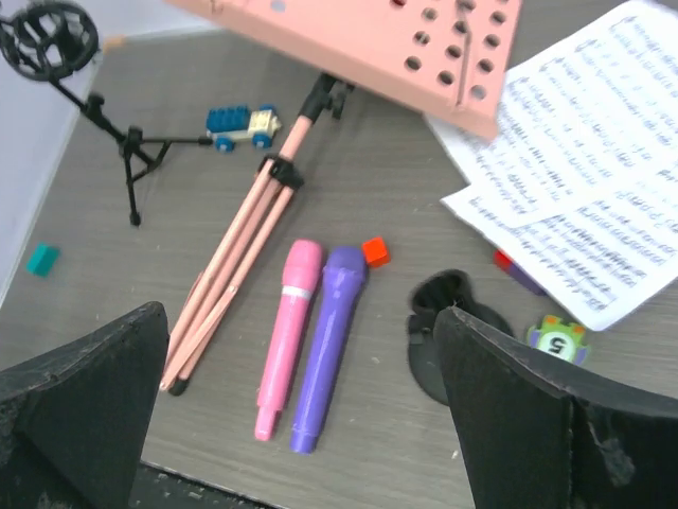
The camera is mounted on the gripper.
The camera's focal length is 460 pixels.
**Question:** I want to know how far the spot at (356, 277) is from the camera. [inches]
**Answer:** Roughly 20.4 in from the viewpoint.

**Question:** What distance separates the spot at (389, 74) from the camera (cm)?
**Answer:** Approximately 49.8 cm.

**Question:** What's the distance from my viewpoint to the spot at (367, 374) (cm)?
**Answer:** The depth is 51.5 cm.

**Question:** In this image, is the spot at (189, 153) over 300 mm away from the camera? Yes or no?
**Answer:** yes

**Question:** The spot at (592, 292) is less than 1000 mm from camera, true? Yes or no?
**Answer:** yes

